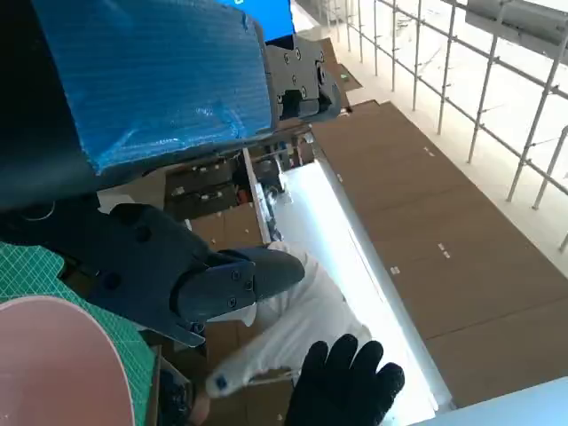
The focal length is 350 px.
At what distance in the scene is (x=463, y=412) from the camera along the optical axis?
0.915 metres

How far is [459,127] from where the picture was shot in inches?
132.10

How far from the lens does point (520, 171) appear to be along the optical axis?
107.27 inches

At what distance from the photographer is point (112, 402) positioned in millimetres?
314

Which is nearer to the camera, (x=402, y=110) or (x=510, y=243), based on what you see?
(x=510, y=243)

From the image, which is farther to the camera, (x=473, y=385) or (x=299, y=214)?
(x=299, y=214)

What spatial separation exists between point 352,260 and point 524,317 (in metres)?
1.144

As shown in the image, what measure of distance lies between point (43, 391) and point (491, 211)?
100.11 inches

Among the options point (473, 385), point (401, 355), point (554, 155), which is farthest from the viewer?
point (554, 155)

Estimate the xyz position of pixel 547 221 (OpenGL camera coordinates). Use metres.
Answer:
(1.911, -0.046, -2.490)

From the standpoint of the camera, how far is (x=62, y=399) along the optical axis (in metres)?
0.304

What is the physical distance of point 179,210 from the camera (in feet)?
10.140

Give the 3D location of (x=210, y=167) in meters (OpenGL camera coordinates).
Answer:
(-0.723, 0.479, -3.487)

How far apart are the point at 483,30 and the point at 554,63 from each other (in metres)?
0.792

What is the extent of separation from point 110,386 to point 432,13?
4.199 metres

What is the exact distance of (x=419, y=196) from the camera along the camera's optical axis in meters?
2.533

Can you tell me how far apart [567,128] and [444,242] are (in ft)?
4.031

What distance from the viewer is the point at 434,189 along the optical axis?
100.36 inches

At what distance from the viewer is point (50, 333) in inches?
10.98

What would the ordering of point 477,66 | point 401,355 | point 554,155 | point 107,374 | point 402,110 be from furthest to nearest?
1. point 402,110
2. point 477,66
3. point 554,155
4. point 401,355
5. point 107,374

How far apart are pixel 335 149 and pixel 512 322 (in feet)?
6.487

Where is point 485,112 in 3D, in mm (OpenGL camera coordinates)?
(1777, 901, -3020)

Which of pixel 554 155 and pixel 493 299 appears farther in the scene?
pixel 554 155
